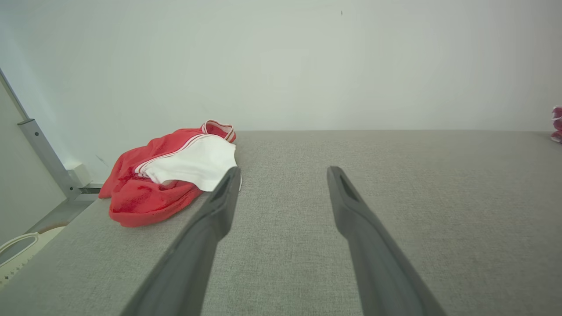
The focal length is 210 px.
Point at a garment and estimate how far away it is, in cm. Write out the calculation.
Pixel: (174, 168)
Opposite edges: (111, 201), (233, 144)
Size in the image = √((233 − 111)² + (201 − 144)²) = 135 px
Actual size ≈ 16.7 cm
Distance = focal length × actual size ÷ size in the image = 210 × 16.7 ÷ 135 = 26.0 cm
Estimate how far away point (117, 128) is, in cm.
69.2
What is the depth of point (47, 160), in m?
0.654
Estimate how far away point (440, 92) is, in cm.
56.7
